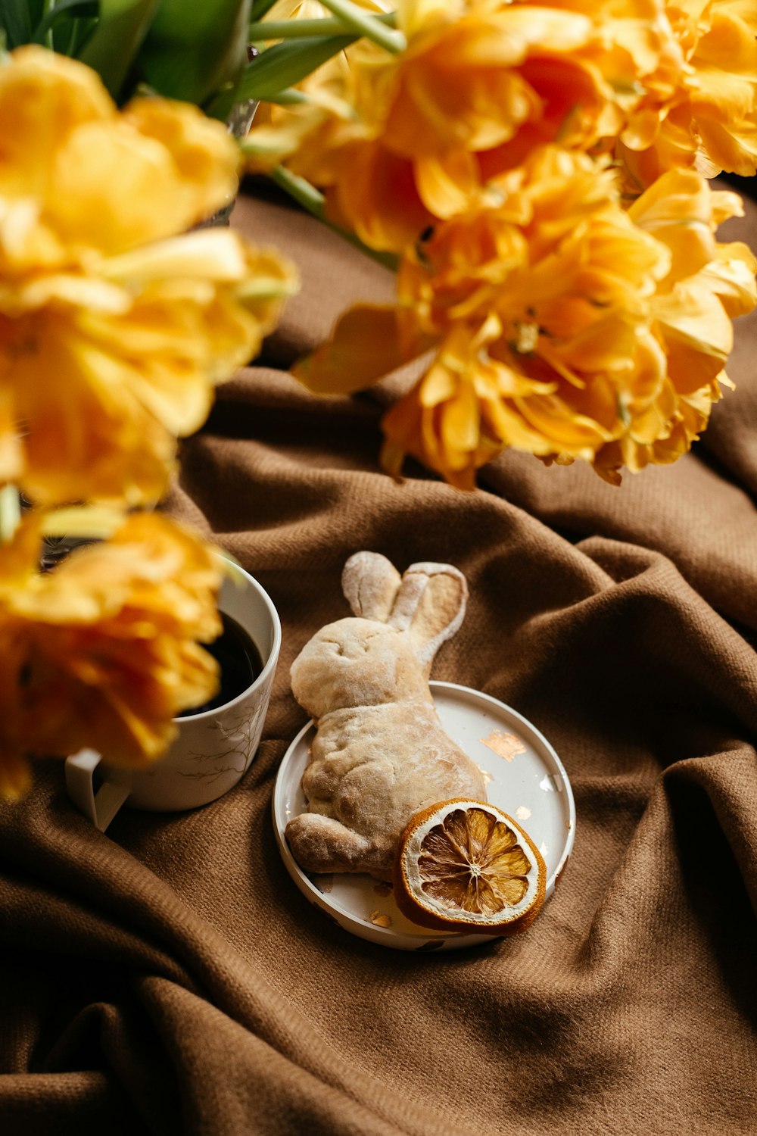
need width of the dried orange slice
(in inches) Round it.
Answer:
2 in
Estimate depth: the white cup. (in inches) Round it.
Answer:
24 in
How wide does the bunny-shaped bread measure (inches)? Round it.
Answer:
3 in
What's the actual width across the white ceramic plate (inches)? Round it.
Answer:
5 in
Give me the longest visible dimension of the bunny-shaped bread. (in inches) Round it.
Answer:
5 in
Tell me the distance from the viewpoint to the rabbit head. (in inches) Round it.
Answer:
26 in
